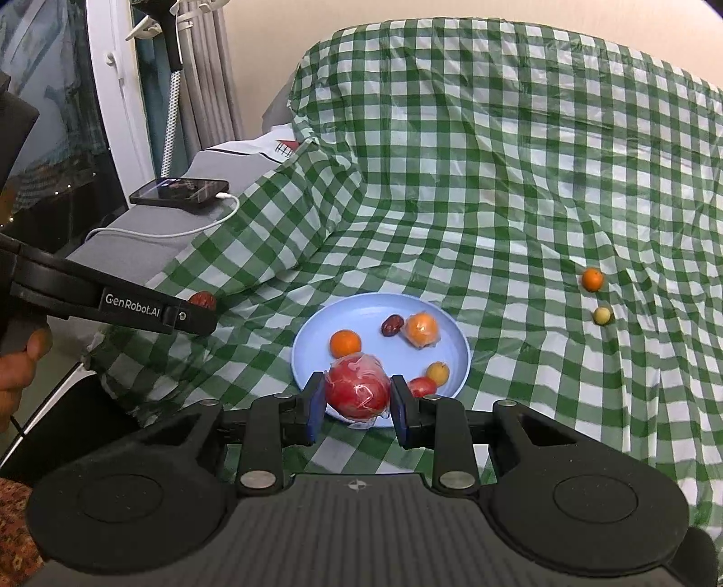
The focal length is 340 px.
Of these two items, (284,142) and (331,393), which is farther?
(284,142)

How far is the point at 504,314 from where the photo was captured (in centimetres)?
43.0

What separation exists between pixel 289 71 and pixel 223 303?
2.755ft

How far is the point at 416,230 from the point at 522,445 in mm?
577

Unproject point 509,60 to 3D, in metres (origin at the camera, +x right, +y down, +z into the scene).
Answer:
(0.301, -0.481, 0.496)

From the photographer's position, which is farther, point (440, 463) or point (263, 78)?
point (263, 78)

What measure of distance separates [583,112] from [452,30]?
31.6cm

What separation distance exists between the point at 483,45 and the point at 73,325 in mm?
810

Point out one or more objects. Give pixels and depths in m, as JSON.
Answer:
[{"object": "plastic-wrapped red fruit", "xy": [357, 390], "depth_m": 0.126}]

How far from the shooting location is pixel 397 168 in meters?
0.656

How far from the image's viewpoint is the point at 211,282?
38.3 centimetres

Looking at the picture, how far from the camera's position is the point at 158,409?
319 millimetres

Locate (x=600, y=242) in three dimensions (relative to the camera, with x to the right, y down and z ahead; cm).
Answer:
(44.1, -10.9, 49.6)

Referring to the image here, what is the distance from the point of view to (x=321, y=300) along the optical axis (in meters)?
0.477

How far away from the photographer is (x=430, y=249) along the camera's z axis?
0.562 meters

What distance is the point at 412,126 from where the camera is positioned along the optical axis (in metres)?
0.623

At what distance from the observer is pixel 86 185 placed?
1.005 m

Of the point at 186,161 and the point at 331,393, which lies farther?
the point at 186,161
